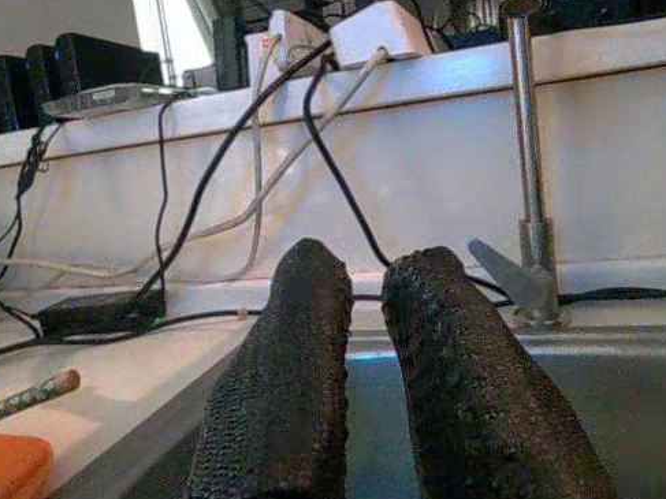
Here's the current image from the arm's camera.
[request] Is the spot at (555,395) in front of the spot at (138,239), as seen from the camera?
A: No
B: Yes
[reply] B
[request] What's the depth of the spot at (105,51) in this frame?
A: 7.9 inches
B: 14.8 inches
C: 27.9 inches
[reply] C
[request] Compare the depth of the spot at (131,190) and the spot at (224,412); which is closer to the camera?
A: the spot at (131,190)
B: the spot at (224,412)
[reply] B
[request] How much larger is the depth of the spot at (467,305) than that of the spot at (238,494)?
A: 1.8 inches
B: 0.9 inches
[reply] B
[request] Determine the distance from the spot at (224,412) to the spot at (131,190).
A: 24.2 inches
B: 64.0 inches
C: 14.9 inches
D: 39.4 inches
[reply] A
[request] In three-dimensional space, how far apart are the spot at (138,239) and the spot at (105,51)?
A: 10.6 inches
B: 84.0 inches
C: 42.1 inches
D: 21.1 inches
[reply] A
